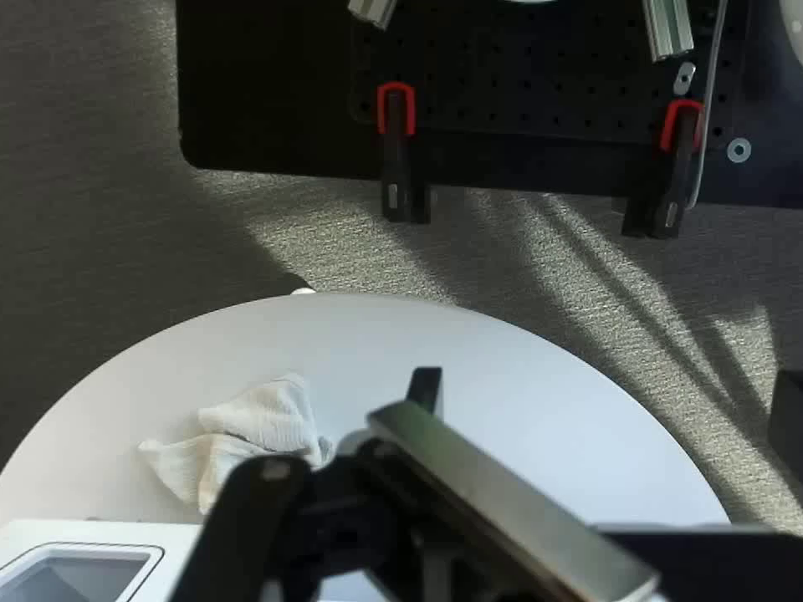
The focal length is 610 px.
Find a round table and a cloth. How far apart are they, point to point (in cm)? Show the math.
Round table: at (492, 352), depth ≈ 68.0 cm
Cloth: at (262, 425), depth ≈ 65.4 cm
Gap in the image plane ≈ 25.7 cm
Depth gap = 68.0 - 65.4 = 2.6 cm
Straight-line distance = √(gap in the image plane² + depth gap²) = √(25.7² + 2.6²) = 25.8 cm
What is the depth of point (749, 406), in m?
1.441
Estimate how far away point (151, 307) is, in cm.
144.8
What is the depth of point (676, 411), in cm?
145.0
